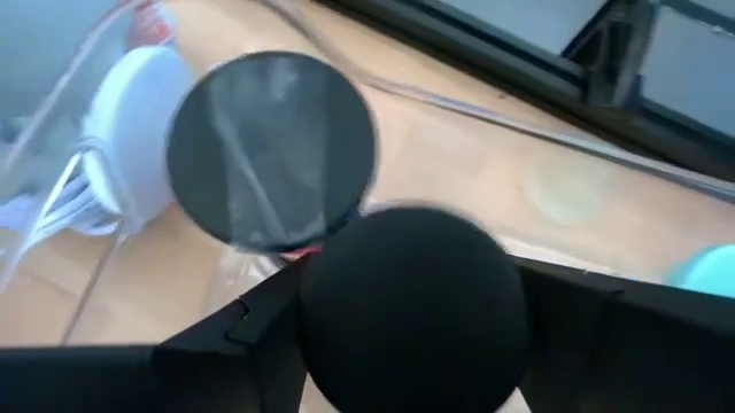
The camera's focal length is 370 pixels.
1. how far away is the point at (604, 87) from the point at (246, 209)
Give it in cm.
~18.9 cm
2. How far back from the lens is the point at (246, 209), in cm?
~8.0 cm
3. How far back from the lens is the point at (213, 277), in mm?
~176 mm
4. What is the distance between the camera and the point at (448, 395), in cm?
~6.5 cm
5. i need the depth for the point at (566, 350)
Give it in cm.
~6.5 cm
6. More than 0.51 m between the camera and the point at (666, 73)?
no
